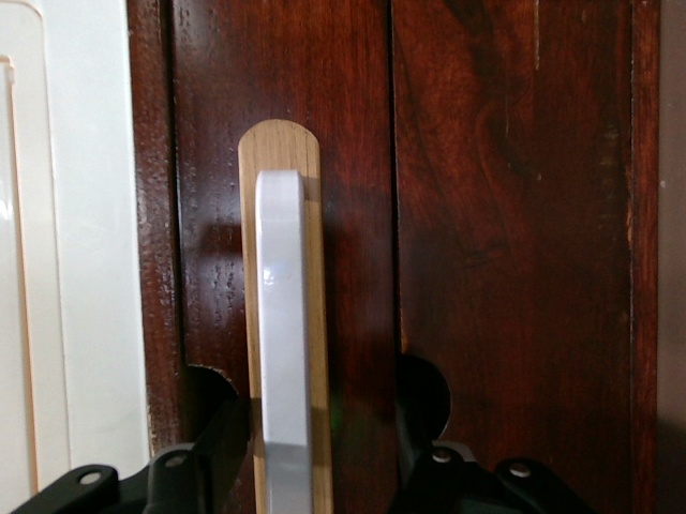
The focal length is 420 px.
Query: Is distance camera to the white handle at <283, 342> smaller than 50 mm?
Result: no
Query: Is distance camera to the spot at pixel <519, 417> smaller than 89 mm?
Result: no
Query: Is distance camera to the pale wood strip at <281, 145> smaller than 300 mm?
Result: yes
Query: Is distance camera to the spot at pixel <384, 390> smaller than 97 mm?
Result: no
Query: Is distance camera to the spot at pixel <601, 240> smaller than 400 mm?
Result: yes
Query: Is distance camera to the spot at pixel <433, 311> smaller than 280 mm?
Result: yes
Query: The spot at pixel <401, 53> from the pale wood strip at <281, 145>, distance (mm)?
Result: 56 mm
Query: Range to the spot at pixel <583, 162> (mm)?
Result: 163 mm
